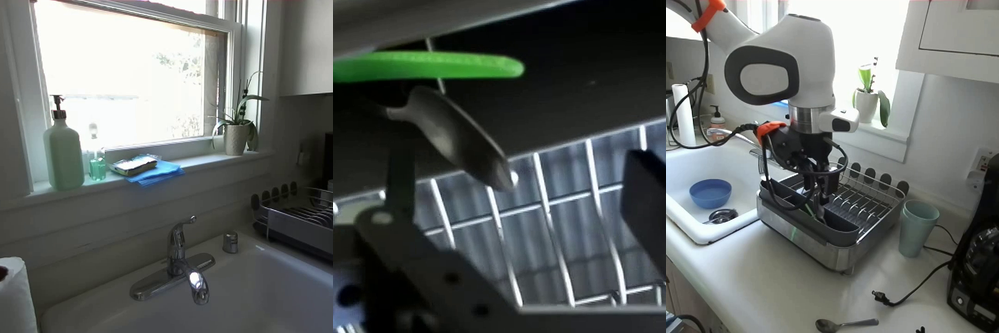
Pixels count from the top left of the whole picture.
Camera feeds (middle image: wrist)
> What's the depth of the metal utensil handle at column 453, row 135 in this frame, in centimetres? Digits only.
18.0
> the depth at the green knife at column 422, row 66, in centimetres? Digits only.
17.8
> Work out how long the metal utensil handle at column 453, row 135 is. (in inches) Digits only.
1.7
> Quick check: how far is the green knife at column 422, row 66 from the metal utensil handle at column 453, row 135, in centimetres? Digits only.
2.4
